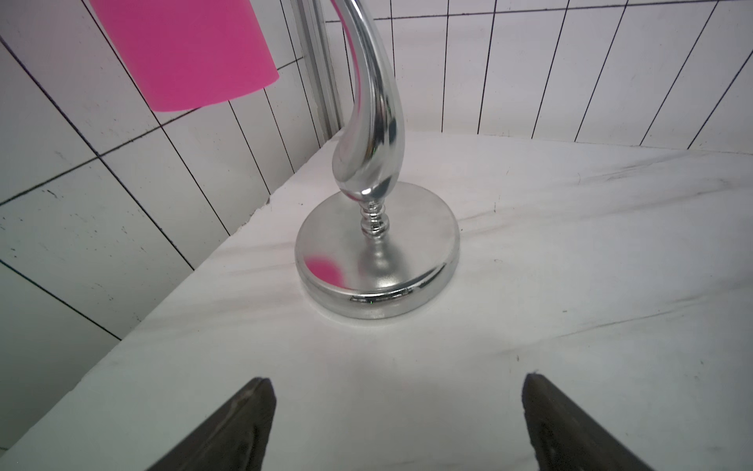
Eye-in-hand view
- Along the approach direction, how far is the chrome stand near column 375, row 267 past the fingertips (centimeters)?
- 11.3 cm
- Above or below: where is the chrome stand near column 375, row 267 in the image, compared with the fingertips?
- above
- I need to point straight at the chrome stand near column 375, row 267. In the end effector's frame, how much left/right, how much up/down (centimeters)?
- 0.7 cm to the left and 2.7 cm down
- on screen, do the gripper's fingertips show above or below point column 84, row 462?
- above
